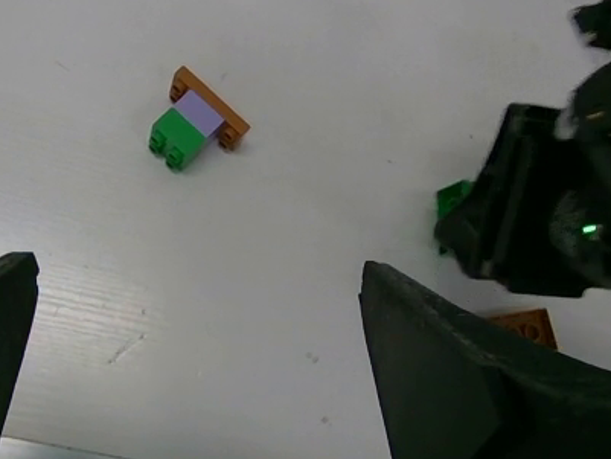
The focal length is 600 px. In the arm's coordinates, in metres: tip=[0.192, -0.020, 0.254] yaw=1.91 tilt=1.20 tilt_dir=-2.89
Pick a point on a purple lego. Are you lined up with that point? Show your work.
Purple lego: at (197, 112)
Where the gripper would land if lowered straight down: (126, 346)
Gap right in the image ≈ 0.036 m
Gap up in the image ≈ 0.151 m
Image right, in the arm's axes = (cos(yaw), sin(yaw)) = (cos(1.91), sin(1.91)) = (-0.333, 0.943)
Image up, in the arm's axes = (-sin(yaw), cos(yaw)) = (-0.943, -0.333)
Move = gap right × image right + gap up × image up = 0.036 × (-0.333, 0.943) + 0.151 × (-0.943, -0.333) = (-0.154, -0.016) m
New position = tip + move = (0.192, -0.020) + (-0.154, -0.016) = (0.038, -0.036) m
Distance to move = √((-0.154)² + (-0.016)²) = 0.155 m
Lined up (within 0.02 m)? 0.155 ≥ 0.02, so no
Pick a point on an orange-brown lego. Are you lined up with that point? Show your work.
Orange-brown lego: at (235, 127)
Where the gripper would land if lowered straight down: (126, 346)
Gap right in the image ≈ 0.062 m
Gap up in the image ≈ 0.143 m
Image right, in the arm's axes = (cos(yaw), sin(yaw)) = (cos(1.91), sin(1.91)) = (-0.333, 0.943)
Image up, in the arm's axes = (-sin(yaw), cos(yaw)) = (-0.943, -0.333)
Move = gap right × image right + gap up × image up = 0.062 × (-0.333, 0.943) + 0.143 × (-0.943, -0.333) = (-0.155, 0.011) m
New position = tip + move = (0.192, -0.020) + (-0.155, 0.011) = (0.037, -0.009) m
Distance to move = √((-0.155)² + 0.011²) = 0.155 m
Lined up (within 0.02 m)? 0.155 ≥ 0.02, so no
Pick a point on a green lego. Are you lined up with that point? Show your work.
Green lego: at (177, 139)
Where the gripper would land if lowered straight down: (126, 346)
Gap right in the image ≈ 0.023 m
Gap up in the image ≈ 0.130 m
Image right, in the arm's axes = (cos(yaw), sin(yaw)) = (cos(1.91), sin(1.91)) = (-0.333, 0.943)
Image up, in the arm's axes = (-sin(yaw), cos(yaw)) = (-0.943, -0.333)
Move = gap right × image right + gap up × image up = 0.023 × (-0.333, 0.943) + 0.130 × (-0.943, -0.333) = (-0.130, -0.022) m
New position = tip + move = (0.192, -0.020) + (-0.130, -0.022) = (0.062, -0.042) m
Distance to move = √((-0.130)² + (-0.022)²) = 0.132 m
Lined up (within 0.02 m)? 0.132 ≥ 0.02, so no
